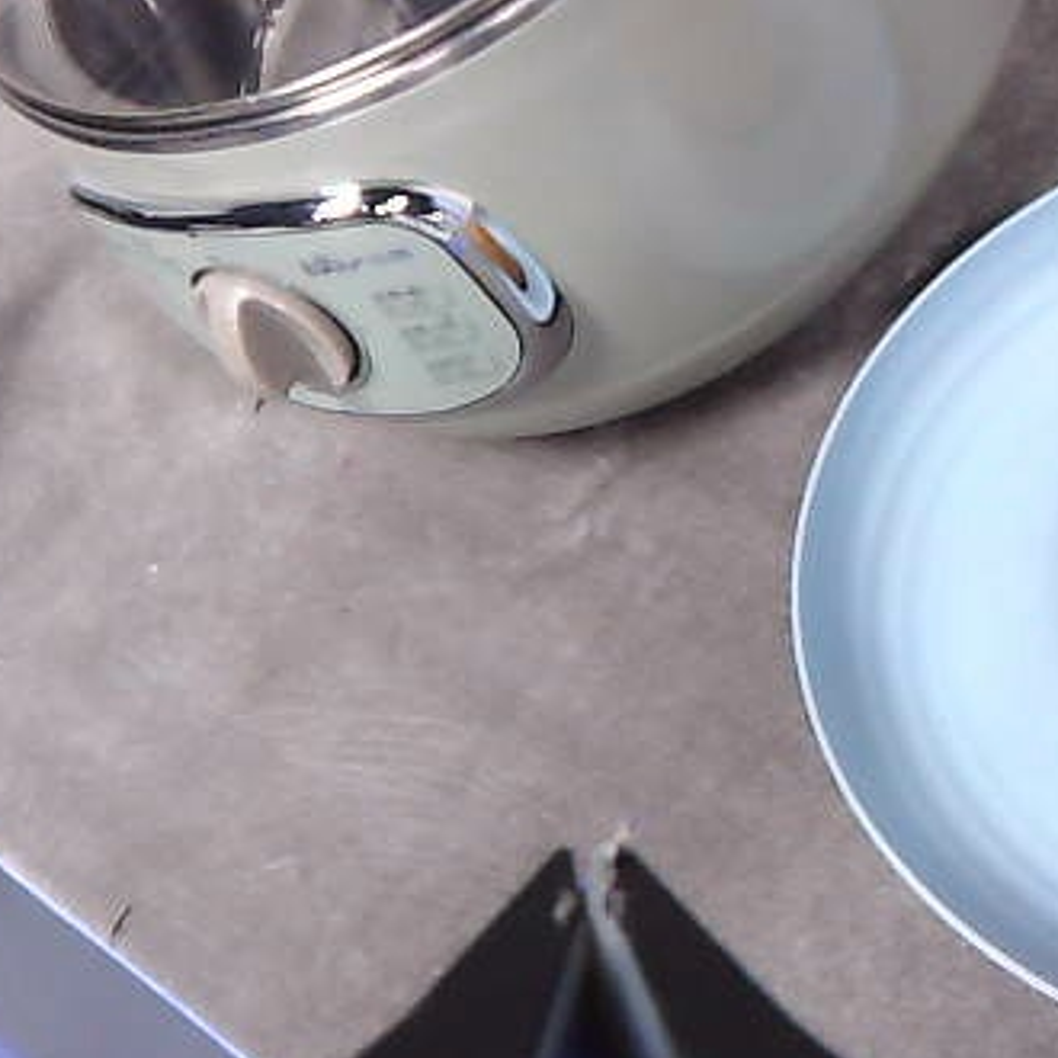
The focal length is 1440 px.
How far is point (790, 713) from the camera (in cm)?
33.0
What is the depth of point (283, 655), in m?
0.399
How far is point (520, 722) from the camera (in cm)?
35.9
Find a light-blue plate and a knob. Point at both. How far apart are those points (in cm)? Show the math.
Light-blue plate: pixel (1011, 428), depth ≈ 33.0 cm
Knob: pixel (280, 341), depth ≈ 32.1 cm
Offset in the image plane ≈ 16.6 cm
Depth offset = 33.0 - 32.1 = 0.9 cm
Distance = √(offset in the image plane² + depth offset²) = √(16.6² + 0.9²) = 16.6 cm
